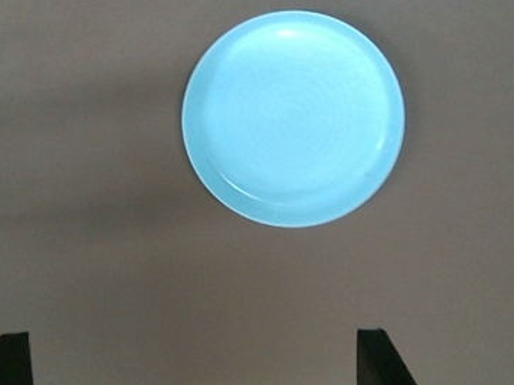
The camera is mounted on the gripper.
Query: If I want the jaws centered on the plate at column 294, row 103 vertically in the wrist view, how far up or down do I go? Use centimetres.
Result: 5.5 up
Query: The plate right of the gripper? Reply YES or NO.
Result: YES
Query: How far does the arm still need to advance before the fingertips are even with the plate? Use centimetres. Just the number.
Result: 32.1
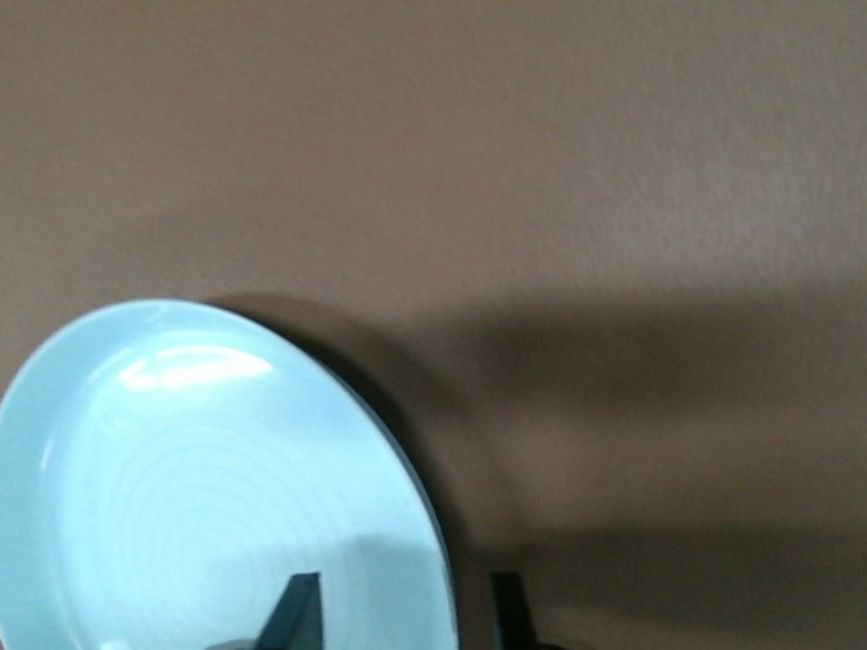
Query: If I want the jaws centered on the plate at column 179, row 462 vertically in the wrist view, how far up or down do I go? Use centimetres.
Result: 2.3 up
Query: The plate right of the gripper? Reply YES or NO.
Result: NO
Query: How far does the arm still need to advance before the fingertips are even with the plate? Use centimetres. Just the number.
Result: 5.7
